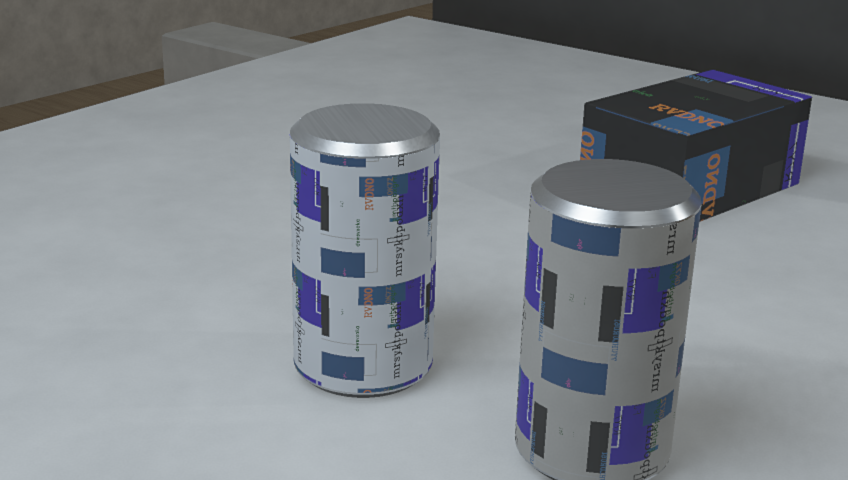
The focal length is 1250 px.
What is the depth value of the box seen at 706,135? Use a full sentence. The image puts the box seen at 706,135 at a depth of 750 millimeters.
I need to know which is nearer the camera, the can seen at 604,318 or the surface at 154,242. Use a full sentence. In this photo, of the can seen at 604,318 and the surface at 154,242, the one closer to the camera is the can seen at 604,318.
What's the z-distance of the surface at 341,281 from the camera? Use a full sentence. Relative to the camera, the surface at 341,281 sits at a depth of 543 millimeters.
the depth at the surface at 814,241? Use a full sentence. Looking through the camera, the surface at 814,241 is about 752 millimeters away.
